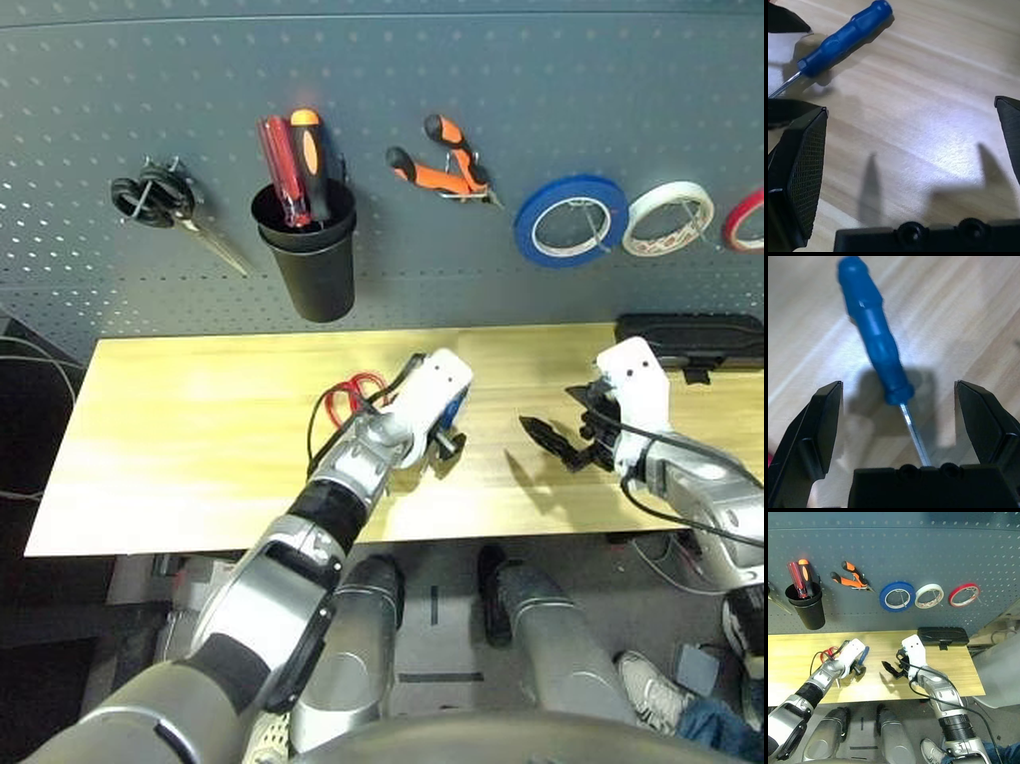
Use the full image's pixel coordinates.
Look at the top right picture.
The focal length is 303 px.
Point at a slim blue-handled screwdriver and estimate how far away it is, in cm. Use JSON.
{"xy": [837, 41], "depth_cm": 24.2}
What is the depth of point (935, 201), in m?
0.216
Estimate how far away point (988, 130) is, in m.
0.223
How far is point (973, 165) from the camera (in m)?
0.218
